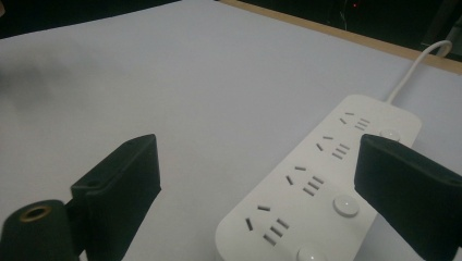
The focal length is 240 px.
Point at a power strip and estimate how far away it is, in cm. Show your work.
Location: (302, 219)
Edges: (286, 158), (364, 235)
Span in the image = √((364 - 286)² + (235 - 158)²) = 110 px
Real span ≈ 6.6 cm
Distance = focal length · real span / span in the image = 240 · 6.6 / 110 = 14.4 cm
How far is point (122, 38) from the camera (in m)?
0.433
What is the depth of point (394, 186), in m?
0.078
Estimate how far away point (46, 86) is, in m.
0.309
